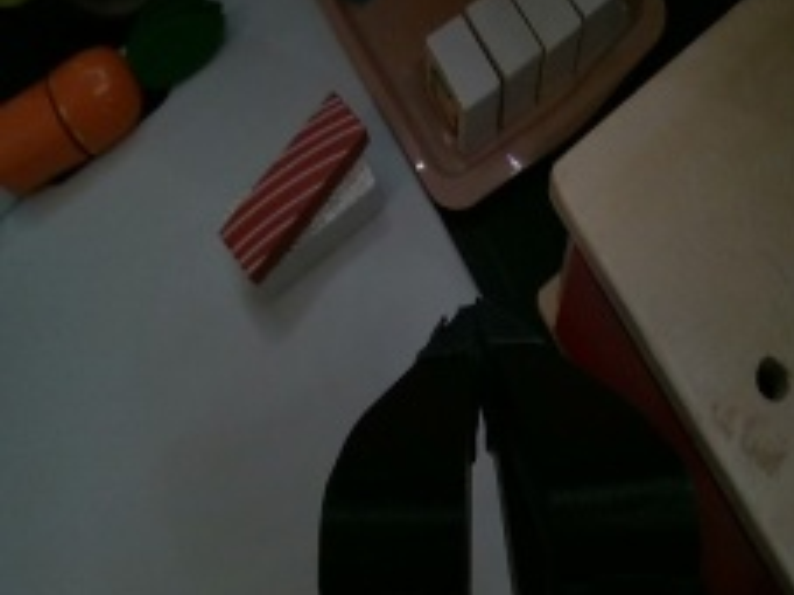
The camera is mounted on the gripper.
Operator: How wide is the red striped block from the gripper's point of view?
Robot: About 0.028m.
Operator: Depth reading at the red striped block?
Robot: Maybe 0.265m.
